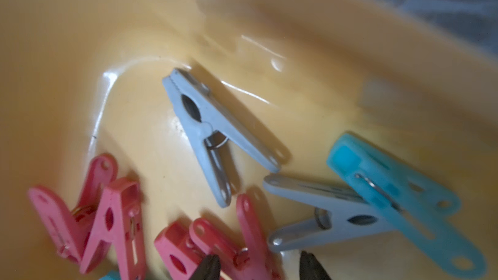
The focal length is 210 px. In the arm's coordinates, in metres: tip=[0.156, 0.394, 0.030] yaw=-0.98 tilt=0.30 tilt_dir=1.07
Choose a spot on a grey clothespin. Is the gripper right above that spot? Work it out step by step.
Grey clothespin: at (204, 118)
Going straight down, the gripper lands at: (262, 265)
Offset right in the image: about -0.023 m
Offset up in the image: about 0.063 m
Image right, in the arm's axes = (cos(yaw), sin(yaw)) = (cos(-0.98), sin(-0.98)) = (0.557, -0.830)
Image up, in the arm's axes = (-sin(yaw), cos(yaw)) = (0.830, 0.557)
Move = offset right * image right + offset up * image up = -0.023 * (0.557, -0.830) + 0.063 * (0.830, 0.557) = (0.039, 0.054) m
Target = tip + move = (0.156, 0.394) + (0.039, 0.054) = (0.195, 0.448) m
Distance to move = sqrt(0.039^2 + 0.054^2) = 0.067 m
Lined up (within 0.02 m)? 0.067 >= 0.02, so no
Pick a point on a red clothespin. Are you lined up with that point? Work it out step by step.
Red clothespin: at (69, 225)
Going straight down, the gripper lands at: (262, 265)
Offset right in the image: about -0.084 m
Offset up in the image: about 0.019 m
Image right, in the arm's axes = (cos(yaw), sin(yaw)) = (cos(-0.98), sin(-0.98)) = (0.557, -0.830)
Image up, in the arm's axes = (-sin(yaw), cos(yaw)) = (0.830, 0.557)
Move = offset right * image right + offset up * image up = -0.084 * (0.557, -0.830) + 0.019 * (0.830, 0.557) = (-0.031, 0.080) m
Target = tip + move = (0.156, 0.394) + (-0.031, 0.080) = (0.125, 0.474) m
Distance to move = sqrt((-0.031)^2 + 0.080^2) = 0.086 m
Lined up (within 0.02 m)? 0.086 >= 0.02, so no
